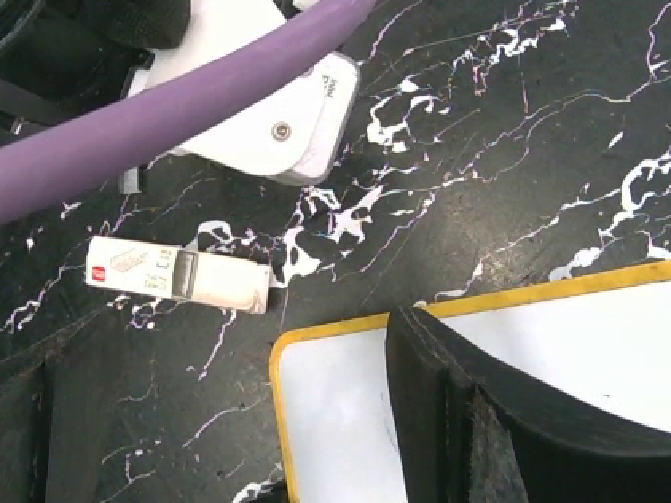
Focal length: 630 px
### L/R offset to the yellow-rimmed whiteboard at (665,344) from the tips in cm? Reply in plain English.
About 12.0 centimeters right.

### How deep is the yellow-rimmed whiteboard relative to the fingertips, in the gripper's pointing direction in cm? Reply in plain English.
Looks like 1.1 centimeters.

